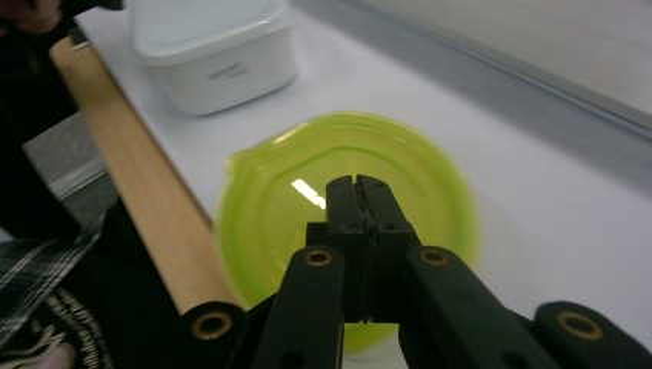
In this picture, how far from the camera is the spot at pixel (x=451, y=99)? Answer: 25.1 cm, roughly.
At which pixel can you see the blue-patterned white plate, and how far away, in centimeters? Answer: I can't tell, because I don't see any blue-patterned white plate.
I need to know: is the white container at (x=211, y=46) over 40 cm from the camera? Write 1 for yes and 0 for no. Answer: 0
